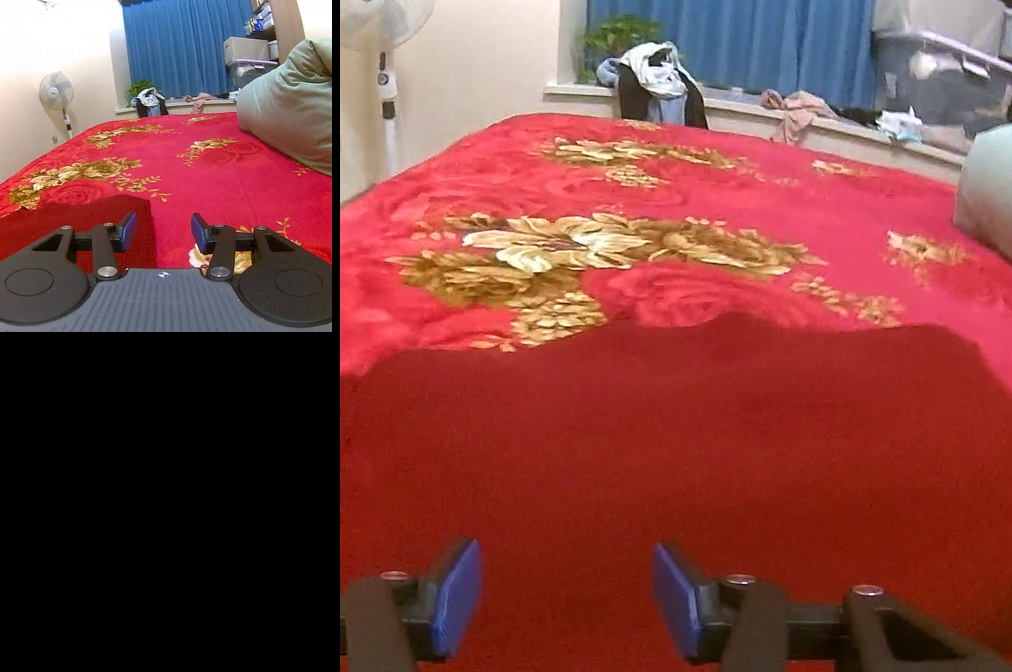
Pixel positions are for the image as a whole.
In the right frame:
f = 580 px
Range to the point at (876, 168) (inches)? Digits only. 62.2
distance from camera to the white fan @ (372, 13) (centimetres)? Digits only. 152.5
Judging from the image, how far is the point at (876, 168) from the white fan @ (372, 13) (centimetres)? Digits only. 163.9
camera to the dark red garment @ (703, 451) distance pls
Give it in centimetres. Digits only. 31.3
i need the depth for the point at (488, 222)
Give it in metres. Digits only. 0.693
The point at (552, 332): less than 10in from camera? No
